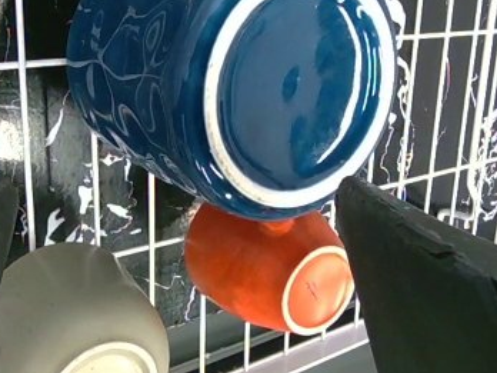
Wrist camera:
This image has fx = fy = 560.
[request] Which is nearer the left edge of the frame, the beige mug located at <74, 357> or the dark blue mug located at <233, 62>?
[reply] the beige mug
[request] Stretching a string straight from the camera to each, which of the orange cup or the dark blue mug located at <233, 62> needs more string?
[reply] the orange cup
[request] Suppose the orange cup and the beige mug located at <74, 357> swapped spots. In the image, which side of the beige mug located at <74, 357> would the orange cup then be on: right or left?
[reply] left
[request] By the rule that equal-sized things look smaller with distance, which of two equal-sized objects at these positions would seem largest, the orange cup or the dark blue mug located at <233, 62>?
[reply] the dark blue mug
